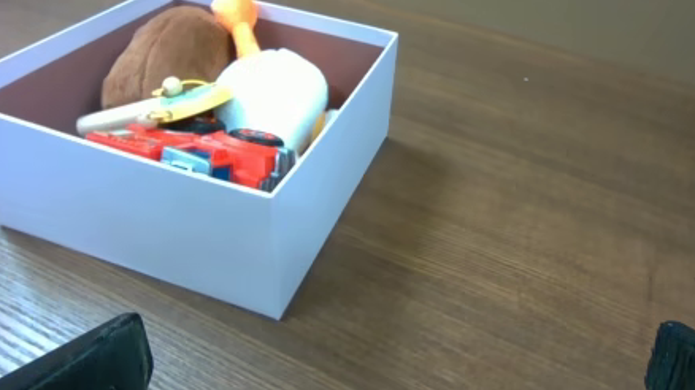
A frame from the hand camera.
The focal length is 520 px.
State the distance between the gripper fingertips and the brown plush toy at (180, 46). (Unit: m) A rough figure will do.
0.29 metres.

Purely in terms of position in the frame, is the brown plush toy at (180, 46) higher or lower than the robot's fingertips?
Higher.

